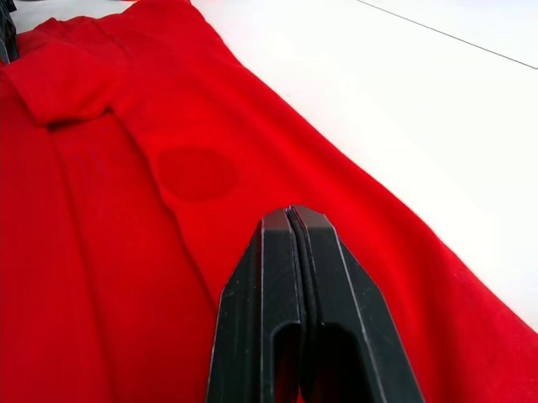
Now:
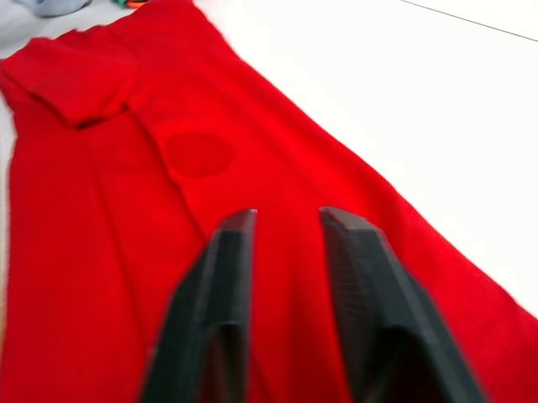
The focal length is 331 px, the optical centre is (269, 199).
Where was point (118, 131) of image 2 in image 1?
[96, 134]
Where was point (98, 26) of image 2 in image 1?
[83, 17]
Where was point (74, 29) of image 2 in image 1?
[53, 18]
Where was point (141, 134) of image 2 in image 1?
[123, 140]
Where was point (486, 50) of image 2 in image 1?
[501, 81]
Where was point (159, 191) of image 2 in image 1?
[139, 210]
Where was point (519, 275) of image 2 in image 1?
out of view
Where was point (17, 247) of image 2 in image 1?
out of view
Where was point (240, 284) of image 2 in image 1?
on the gripper
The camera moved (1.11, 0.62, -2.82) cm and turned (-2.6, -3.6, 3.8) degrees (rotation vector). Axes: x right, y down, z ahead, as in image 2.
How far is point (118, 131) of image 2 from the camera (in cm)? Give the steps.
Match in image 1: (96, 134)
Lens distortion: small
Corrected for the turn = (96, 134) rotated by (2.6, 3.6, -3.8) degrees = (116, 131)
Parallax in x = 116 − 118 = -2 px, too small to triangulate
Estimated depth ≈ 21.2 cm
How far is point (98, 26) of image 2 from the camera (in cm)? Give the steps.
Match in image 1: (83, 17)
Lens distortion: small
Corrected for the turn = (83, 17) rotated by (2.6, 3.6, -3.8) degrees = (93, 16)
Parallax in y = 16 − 26 = -10 px
Pixels from centre = 16 − 199 = -183 px
Depth = (focal length × move down − pixels from centre × move ahead) ÷ parallax = (331 × 0.62 − (-183) × (-2.82)) ÷ (-10) = (205.22 − 516.06) ÷ (-10) = -310.84 ÷ (-10) = 31.1 cm
